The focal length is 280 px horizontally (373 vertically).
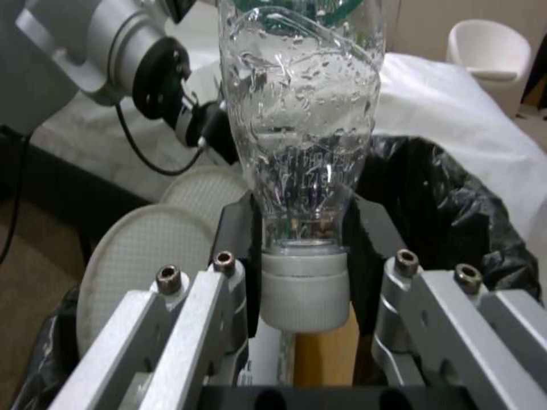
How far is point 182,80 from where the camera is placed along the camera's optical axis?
26.3 centimetres

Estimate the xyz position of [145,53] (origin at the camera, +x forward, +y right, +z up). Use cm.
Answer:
(25.9, -12.0, 10.7)

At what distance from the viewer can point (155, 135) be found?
1.624 ft

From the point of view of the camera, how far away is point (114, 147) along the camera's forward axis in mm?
619

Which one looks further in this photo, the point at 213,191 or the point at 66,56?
the point at 66,56

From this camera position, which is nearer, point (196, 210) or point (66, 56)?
point (196, 210)

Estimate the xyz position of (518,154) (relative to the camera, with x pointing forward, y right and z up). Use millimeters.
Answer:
(301, 268, 43)

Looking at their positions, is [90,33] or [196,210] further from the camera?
[90,33]

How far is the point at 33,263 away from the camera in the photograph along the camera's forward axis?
41.88 inches

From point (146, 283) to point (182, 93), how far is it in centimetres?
14.2

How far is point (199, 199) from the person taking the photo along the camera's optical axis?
222 millimetres

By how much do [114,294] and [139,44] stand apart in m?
0.181

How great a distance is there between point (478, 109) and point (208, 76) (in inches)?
13.01

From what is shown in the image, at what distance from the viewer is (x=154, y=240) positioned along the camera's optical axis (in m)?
0.187

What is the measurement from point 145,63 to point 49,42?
0.103 meters

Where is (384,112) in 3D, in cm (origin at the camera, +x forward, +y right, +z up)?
(36.6, 14.8, 9.3)

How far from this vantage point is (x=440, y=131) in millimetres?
336

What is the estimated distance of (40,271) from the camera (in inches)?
41.33

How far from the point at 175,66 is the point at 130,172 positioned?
448mm

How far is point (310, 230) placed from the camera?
0.337ft

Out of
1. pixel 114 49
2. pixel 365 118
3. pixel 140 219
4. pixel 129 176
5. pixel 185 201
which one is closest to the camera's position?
pixel 365 118

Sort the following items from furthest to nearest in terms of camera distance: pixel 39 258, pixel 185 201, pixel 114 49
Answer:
pixel 39 258
pixel 114 49
pixel 185 201

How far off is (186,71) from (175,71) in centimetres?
1.0
